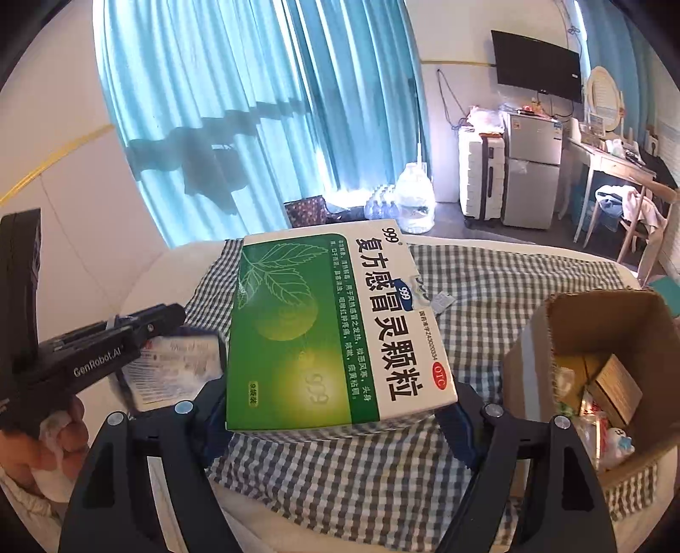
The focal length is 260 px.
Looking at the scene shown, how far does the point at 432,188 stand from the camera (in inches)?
60.58

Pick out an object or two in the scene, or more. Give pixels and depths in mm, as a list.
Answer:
- green medicine box (335, 327): 86 mm

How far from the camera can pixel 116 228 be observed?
62.4 cm

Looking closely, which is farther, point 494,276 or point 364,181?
point 364,181

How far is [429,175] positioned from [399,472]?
80.73 inches

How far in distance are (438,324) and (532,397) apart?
22.0cm

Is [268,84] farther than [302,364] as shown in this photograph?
Yes

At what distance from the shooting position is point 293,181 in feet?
5.96

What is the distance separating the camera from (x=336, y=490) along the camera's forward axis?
10.35 inches

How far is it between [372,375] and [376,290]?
3.1cm

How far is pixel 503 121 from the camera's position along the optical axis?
46.04 inches

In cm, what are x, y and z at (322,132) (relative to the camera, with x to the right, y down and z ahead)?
(-13.8, -126.2, 190.0)

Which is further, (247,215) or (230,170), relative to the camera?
(247,215)

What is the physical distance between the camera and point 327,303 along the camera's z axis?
0.09 m

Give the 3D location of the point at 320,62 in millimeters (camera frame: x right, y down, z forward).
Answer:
(-150, -1741, 1496)

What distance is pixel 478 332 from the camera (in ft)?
1.25

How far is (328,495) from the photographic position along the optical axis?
0.26m

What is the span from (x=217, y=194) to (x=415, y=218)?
1182 mm
